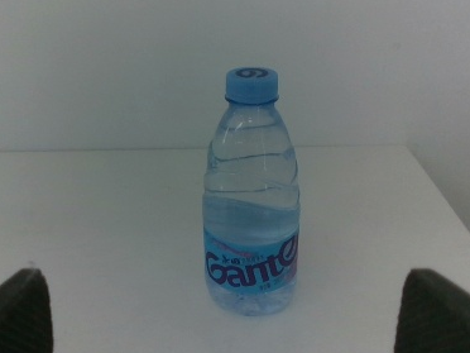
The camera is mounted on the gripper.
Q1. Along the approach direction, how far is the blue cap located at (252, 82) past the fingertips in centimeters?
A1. 23.1 cm.

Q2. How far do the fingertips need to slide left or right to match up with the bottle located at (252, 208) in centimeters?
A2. 3.0 cm to the right.

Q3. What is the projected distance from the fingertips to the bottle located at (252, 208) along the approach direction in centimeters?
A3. 22.5 cm.

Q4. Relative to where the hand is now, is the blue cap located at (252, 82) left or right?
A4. Right.

